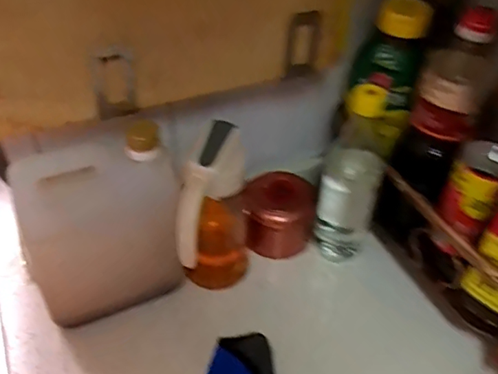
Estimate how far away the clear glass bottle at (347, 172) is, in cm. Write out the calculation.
Opposite edges: (375, 84), (331, 261)
Real span ≈ 22.1 cm
Span in pixels = √((375 - 331)² + (261 - 84)²) = 182 px
Focal length ≈ 530 px
Depth = focal length × real span / span in pixels = 530 × 22.1 / 182 = 64.4 cm
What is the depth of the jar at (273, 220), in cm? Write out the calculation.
Opposite edges: (276, 171), (276, 259)
Real span ≈ 11.7 cm
Span in pixels = 259 - 171 = 88 px
Depth = focal length × real span / span in pixels = 530 × 11.7 / 88 = 70.5 cm
